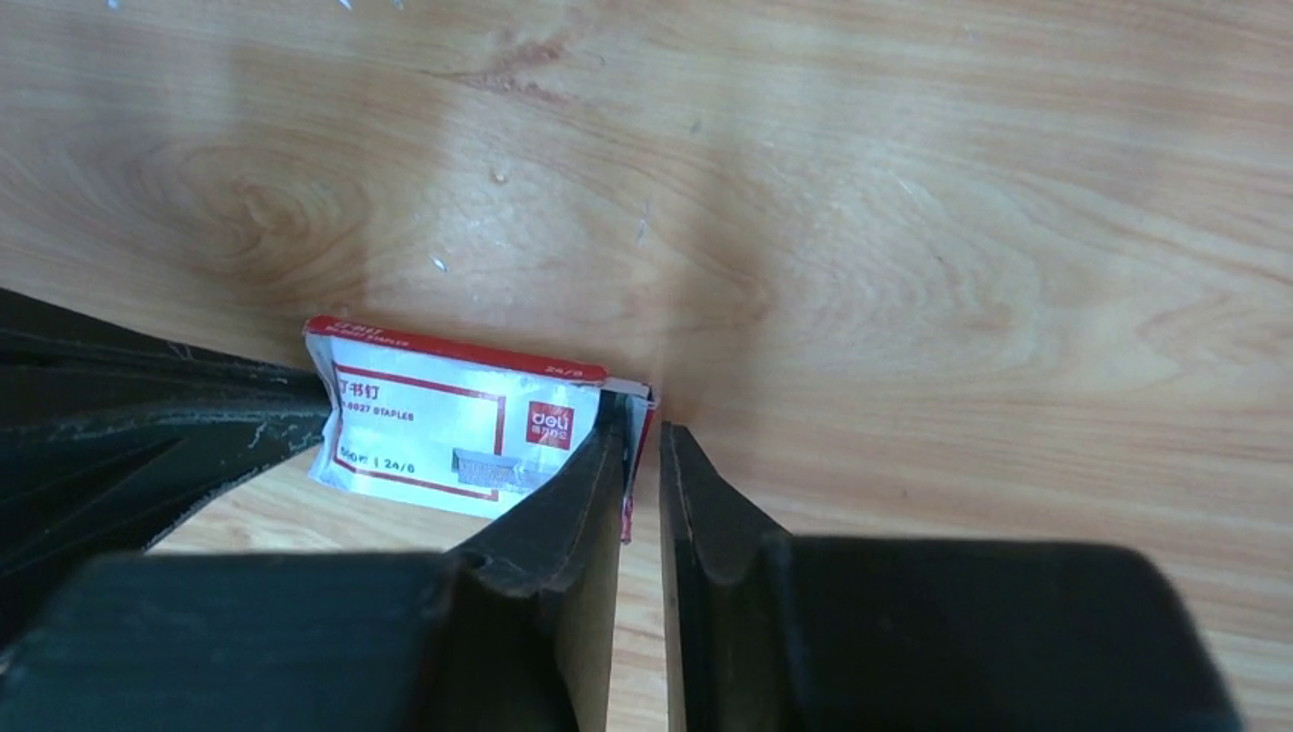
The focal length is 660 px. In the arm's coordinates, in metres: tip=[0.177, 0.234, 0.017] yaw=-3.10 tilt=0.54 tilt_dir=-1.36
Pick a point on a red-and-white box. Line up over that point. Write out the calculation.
Red-and-white box: pixel (459, 420)
Spot straight below the gripper: (618, 427)
Gap right in the picture ≈ -0.036 m
Gap up in the picture ≈ 0.004 m
Picture right, in the arm's axes = (cos(yaw), sin(yaw)) = (cos(-3.10), sin(-3.10)) = (-0.999, -0.042)
Picture up, in the arm's axes = (-sin(yaw), cos(yaw)) = (0.042, -0.999)
Move = gap right × picture right + gap up × picture up = -0.036 × (-0.999, -0.042) + 0.004 × (0.042, -0.999) = (0.036, -0.002) m
New position = tip + move = (0.177, 0.234) + (0.036, -0.002) = (0.213, 0.232) m
Length of the move = √(0.036² + (-0.002)²) = 0.036 m
Already lined up (within 0.02 m)? 0.036 ≥ 0.02, so no
